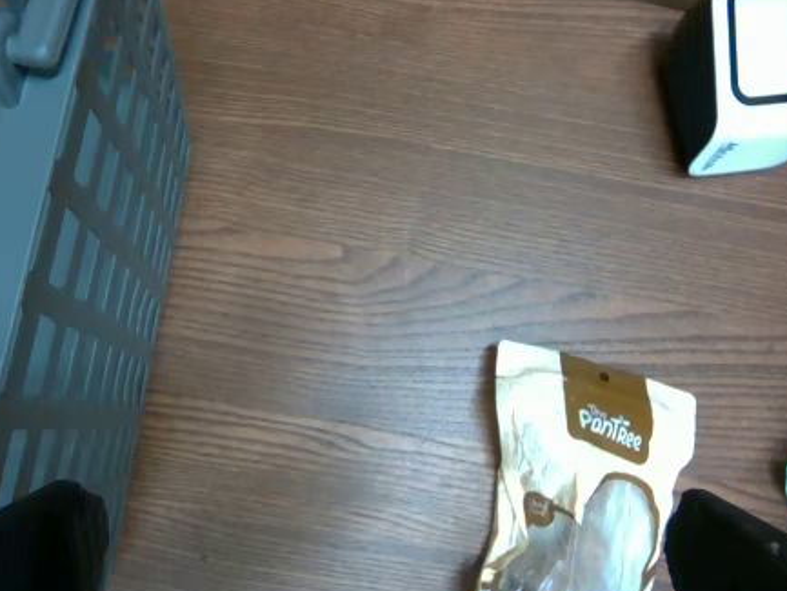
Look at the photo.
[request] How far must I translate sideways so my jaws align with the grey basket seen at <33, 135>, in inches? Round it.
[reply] Left 4 inches
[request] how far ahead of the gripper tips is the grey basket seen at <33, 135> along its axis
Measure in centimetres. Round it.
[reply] 9 centimetres
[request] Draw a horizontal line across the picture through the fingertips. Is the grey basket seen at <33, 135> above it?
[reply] Yes
